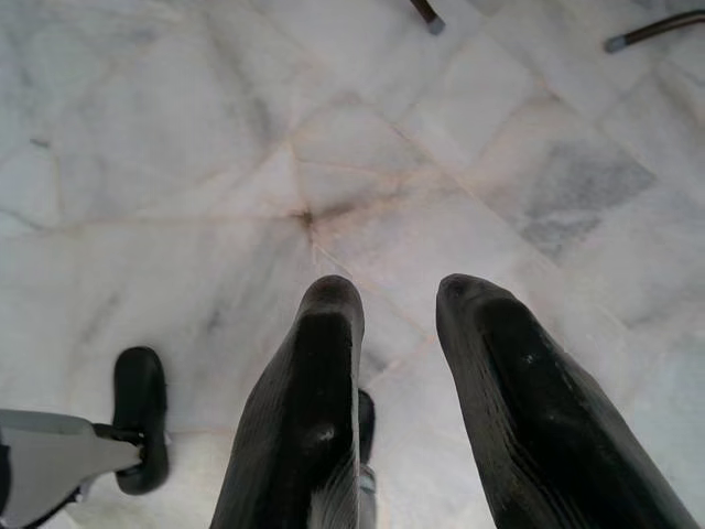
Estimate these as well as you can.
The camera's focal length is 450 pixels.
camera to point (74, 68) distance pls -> 82.9 cm.
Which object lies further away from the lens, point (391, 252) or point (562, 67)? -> Point (562, 67).
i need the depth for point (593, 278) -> 70.7 cm.
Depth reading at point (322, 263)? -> 70.4 cm.
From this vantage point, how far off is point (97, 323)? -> 68.0 cm.
